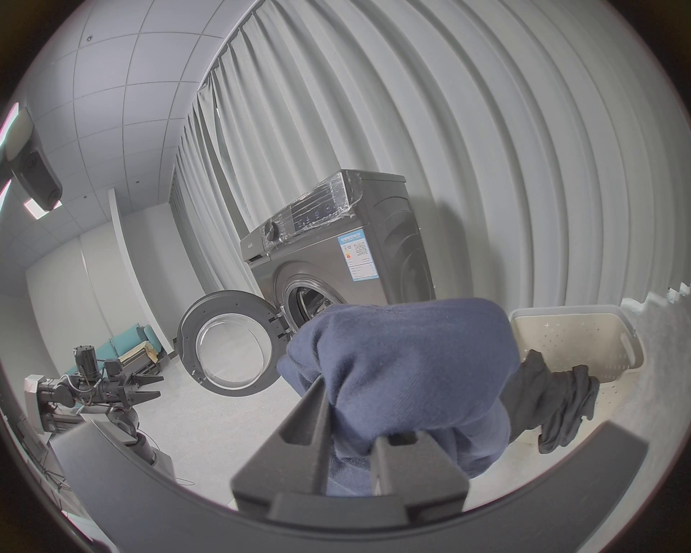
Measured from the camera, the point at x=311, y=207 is 42.0 cm away.
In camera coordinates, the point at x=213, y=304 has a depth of 60.2 cm.
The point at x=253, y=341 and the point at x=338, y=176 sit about 66.4 cm from each other.
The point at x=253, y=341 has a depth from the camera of 67.2 cm.
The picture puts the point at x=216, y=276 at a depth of 250.0 cm.
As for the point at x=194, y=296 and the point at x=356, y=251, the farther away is the point at x=194, y=296.
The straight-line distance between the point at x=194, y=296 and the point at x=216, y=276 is 190.2 cm.
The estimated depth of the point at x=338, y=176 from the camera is 35.4 cm.
